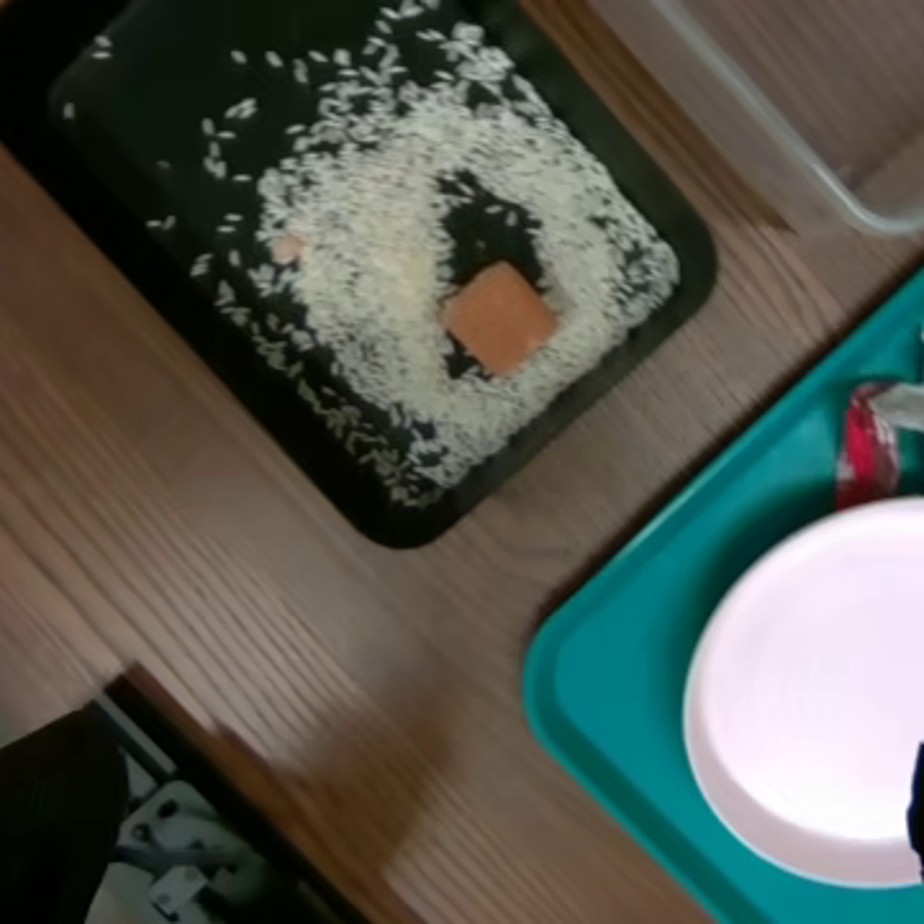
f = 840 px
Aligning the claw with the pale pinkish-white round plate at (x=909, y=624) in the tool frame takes 177 millimetres to the right and 160 millimetres down.
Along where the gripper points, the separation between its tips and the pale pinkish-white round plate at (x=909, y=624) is 238 millimetres.
